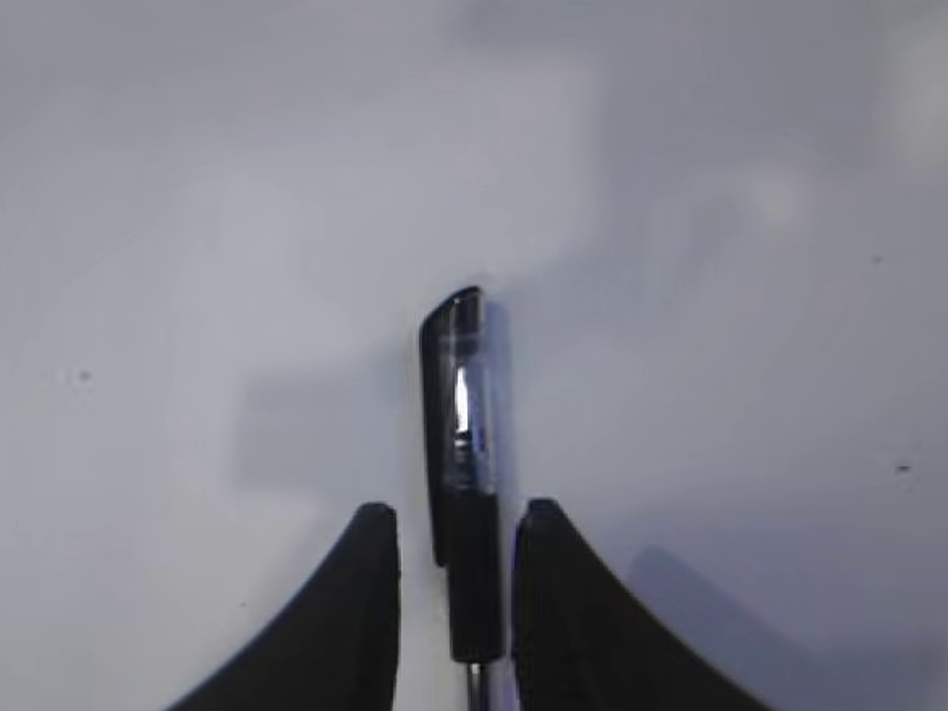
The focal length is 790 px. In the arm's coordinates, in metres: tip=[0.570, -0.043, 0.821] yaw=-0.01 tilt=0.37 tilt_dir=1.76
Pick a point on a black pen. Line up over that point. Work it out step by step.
Black pen: at (452, 336)
Going straight down, the gripper lands at: (458, 484)
Gap right in the picture ≈ -0.001 m
Gap up in the picture ≈ 0.028 m
Picture right, in the arm's axes = (cos(yaw), sin(yaw)) = (cos(-0.01), sin(-0.01)) = (1.000, -0.010)
Picture up, in the arm's axes = (-sin(yaw), cos(yaw)) = (0.010, 1.000)
Move = gap right × picture right + gap up × picture up = -0.001 × (1.000, -0.010) + 0.028 × (0.010, 1.000) = (-0.001, 0.028) m
Target = tip + move = (0.570, -0.043) + (-0.001, 0.028) = (0.569, -0.015) m
Distance to move = √((-0.001)² + 0.028²) = 0.028 m
Lined up already (within 0.02 m)? 0.028 ≥ 0.02, so no
